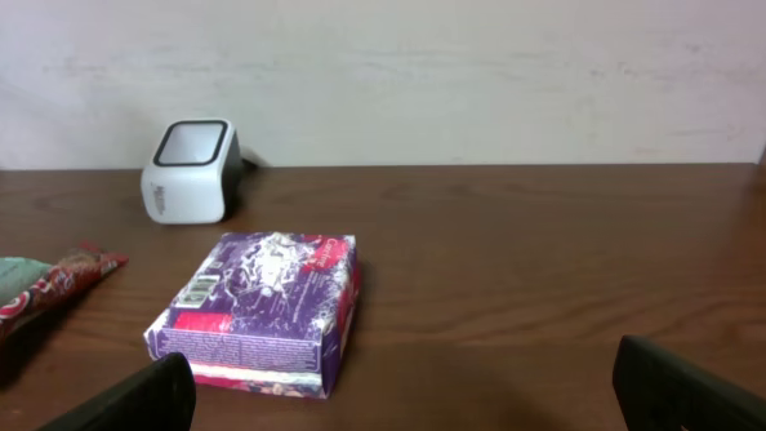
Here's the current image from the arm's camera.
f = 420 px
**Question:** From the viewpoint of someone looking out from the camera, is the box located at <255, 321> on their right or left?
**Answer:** left

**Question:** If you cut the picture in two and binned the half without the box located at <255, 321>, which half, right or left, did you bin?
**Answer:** right

